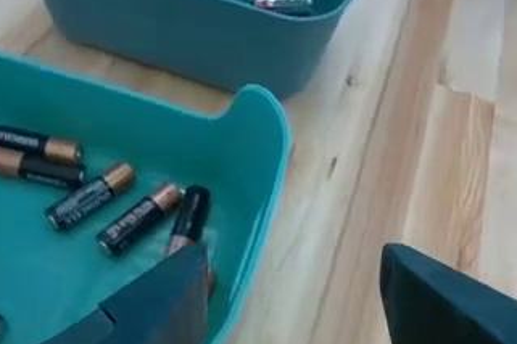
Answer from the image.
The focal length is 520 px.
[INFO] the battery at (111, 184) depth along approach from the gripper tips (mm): 160
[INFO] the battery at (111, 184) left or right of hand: left
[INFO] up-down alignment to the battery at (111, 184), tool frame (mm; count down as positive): 39
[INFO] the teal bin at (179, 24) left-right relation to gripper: left
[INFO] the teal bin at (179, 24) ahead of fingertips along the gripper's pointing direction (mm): 214
